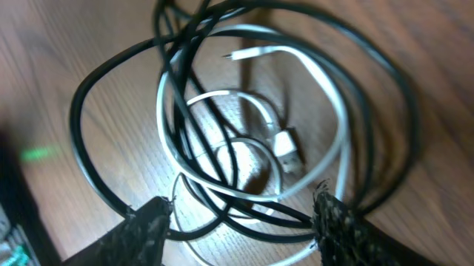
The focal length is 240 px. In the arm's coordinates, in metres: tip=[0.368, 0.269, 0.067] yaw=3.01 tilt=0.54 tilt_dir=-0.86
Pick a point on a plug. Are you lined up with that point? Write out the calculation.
Plug: pixel (284, 145)
Where the gripper would land: (281, 174)
Offset right in the picture ~ 0.002 m
Offset up in the picture ~ 0.020 m
Picture right, in the arm's axes = (cos(yaw), sin(yaw)) = (cos(3.01), sin(3.01)) = (-0.991, 0.131)
Picture up, in the arm's axes = (-sin(yaw), cos(yaw)) = (-0.131, -0.991)
Move = offset right * picture right + offset up * picture up = 0.002 * (-0.991, 0.131) + 0.020 * (-0.131, -0.991) = (-0.005, -0.020) m
Target = tip + move = (0.368, 0.269) + (-0.005, -0.020) = (0.363, 0.249) m
Distance to move = sqrt((-0.005)**2 + (-0.020)**2) = 0.021 m
Lined up (within 0.02 m)? 0.021 >= 0.02, so no
